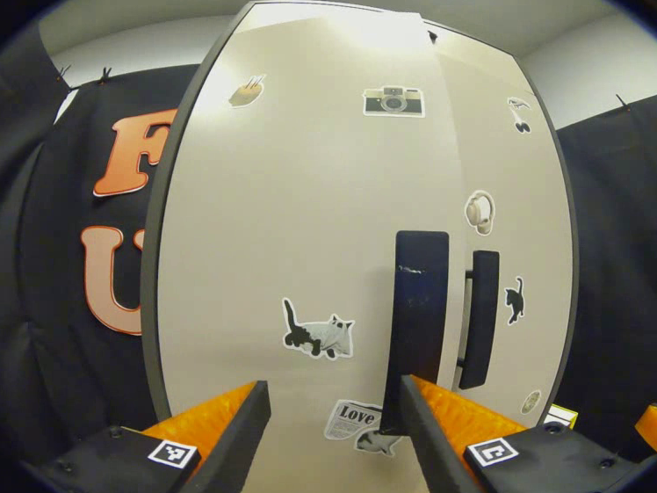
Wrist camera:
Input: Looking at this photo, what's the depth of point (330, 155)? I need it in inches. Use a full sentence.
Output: Measured from the camera, point (330, 155) is 9.5 in away.
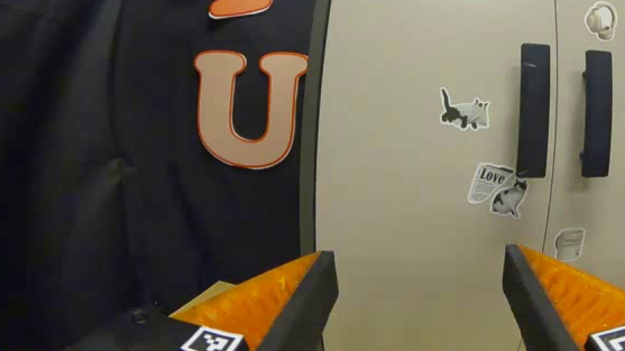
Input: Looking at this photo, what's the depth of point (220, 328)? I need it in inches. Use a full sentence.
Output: Measured from the camera, point (220, 328) is 4.0 in away.
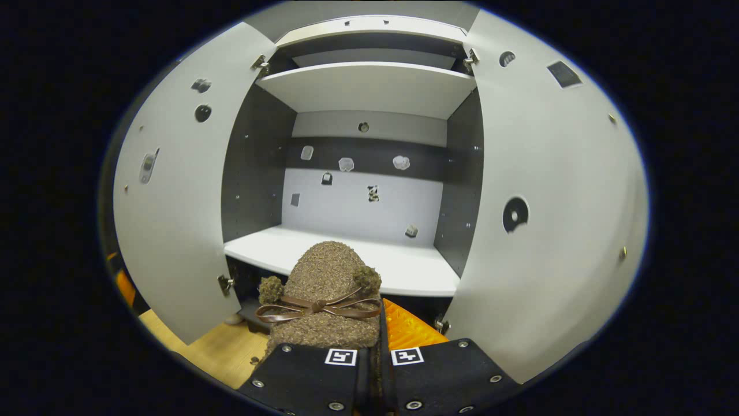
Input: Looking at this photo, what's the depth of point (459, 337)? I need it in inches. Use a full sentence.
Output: Measured from the camera, point (459, 337) is 7.5 in away.
